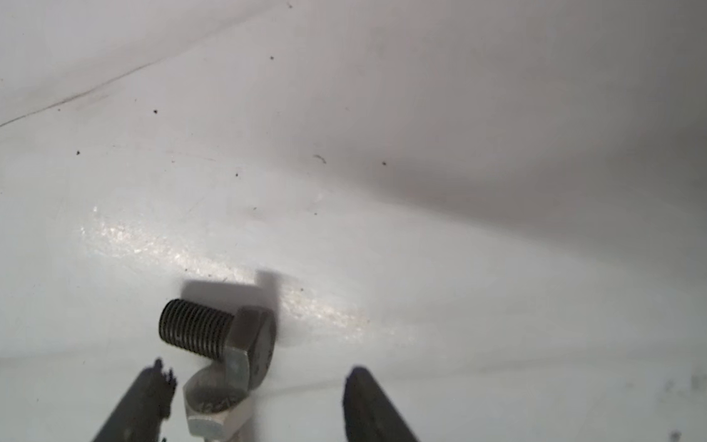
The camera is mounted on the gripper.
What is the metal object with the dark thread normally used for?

Fastening parts together

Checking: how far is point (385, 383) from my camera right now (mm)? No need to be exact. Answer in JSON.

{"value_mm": 165}

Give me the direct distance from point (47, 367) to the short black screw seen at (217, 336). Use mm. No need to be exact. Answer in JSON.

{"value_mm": 101}

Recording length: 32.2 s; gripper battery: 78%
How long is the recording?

The recording is 32.2 s long.

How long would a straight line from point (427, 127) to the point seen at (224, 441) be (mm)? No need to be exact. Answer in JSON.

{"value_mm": 119}

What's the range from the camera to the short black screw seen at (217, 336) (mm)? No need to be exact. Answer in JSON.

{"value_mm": 144}

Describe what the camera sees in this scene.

Two metal bolts with hexagonal heads lie close together on a pale, glossy surface, near the lower left of the view. The dark tips of a gripper reach in from the bottom edge. The rest of the surface is mostly bare, with small dark specks, a thin line and soft shadows.

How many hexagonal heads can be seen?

There are two hexagonal heads.

